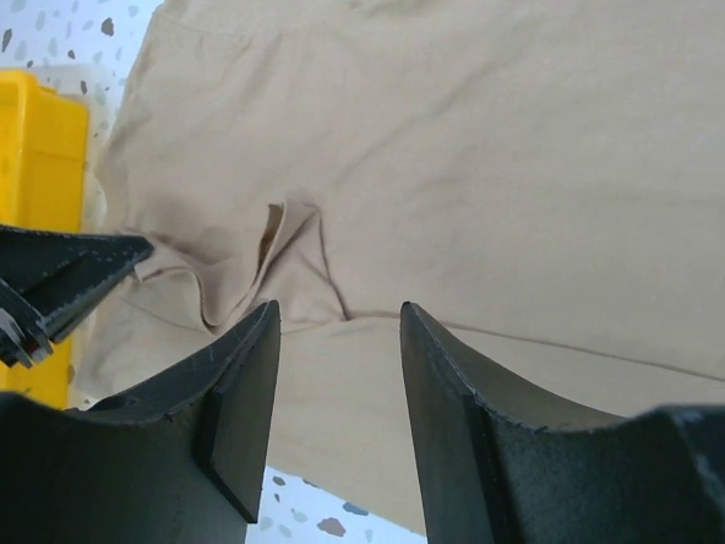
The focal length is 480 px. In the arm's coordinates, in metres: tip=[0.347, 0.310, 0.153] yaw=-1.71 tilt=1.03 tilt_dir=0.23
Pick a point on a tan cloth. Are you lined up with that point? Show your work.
Tan cloth: pixel (481, 139)
Spot straight below the gripper: (468, 299)
Gap right in the image ≈ 0.010 m
Gap up in the image ≈ 0.087 m
Image right, in the arm's axes = (cos(yaw), sin(yaw)) = (cos(-1.71), sin(-1.71)) = (-0.139, -0.990)
Image up, in the arm's axes = (-sin(yaw), cos(yaw)) = (0.990, -0.139)
Move = gap right × image right + gap up × image up = 0.010 × (-0.139, -0.990) + 0.087 × (0.990, -0.139) = (0.085, -0.022) m
Goal = tip + move = (0.347, 0.310) + (0.085, -0.022) = (0.432, 0.288) m
Distance to move = √(0.085² + (-0.022)²) = 0.088 m
Lined up (within 0.02 m)? 0.088 ≥ 0.02, so no
